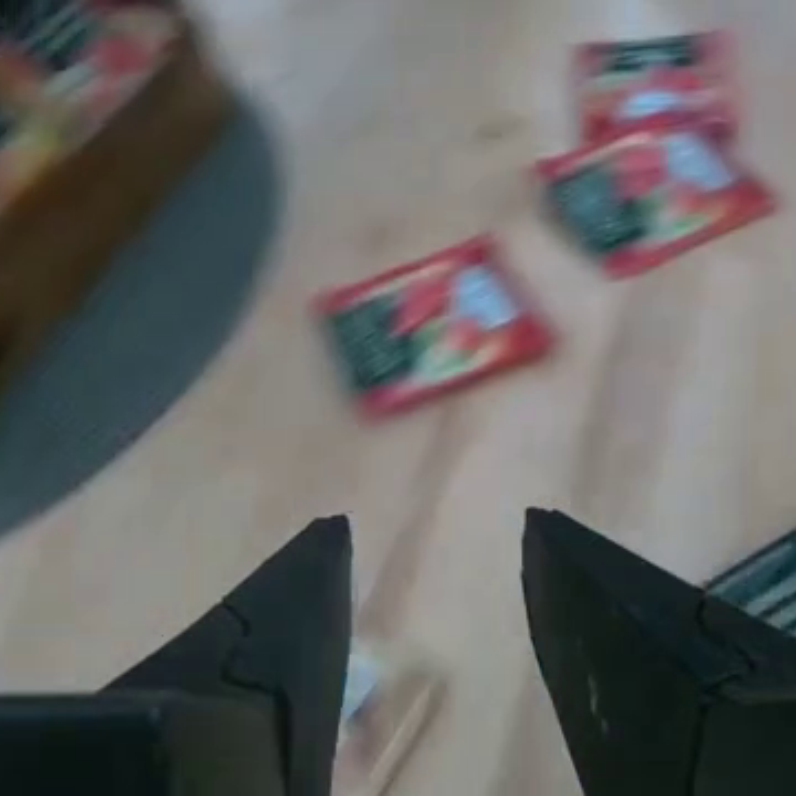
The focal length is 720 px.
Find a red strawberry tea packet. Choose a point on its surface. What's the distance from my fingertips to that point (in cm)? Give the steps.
Where the fingertips would meet: at (430, 530), depth ≈ 11.0 cm
Red strawberry tea packet: at (434, 323), depth ≈ 26.8 cm
Ahead = object depth - fingertip depth = 26.8 - 11.0 = 15.8 cm
Right of the fingertips ≈ 1.6 cm
Down from the fingertips ≈ -4.9 cm
Total distance = sqrt(ahead^2 + right^2 + down^2) = sqrt(15.8^2 + 1.6^2 + (-4.9)^2) = 16.6 cm
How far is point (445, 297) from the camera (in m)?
0.27
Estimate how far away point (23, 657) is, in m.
0.23
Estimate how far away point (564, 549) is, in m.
0.09
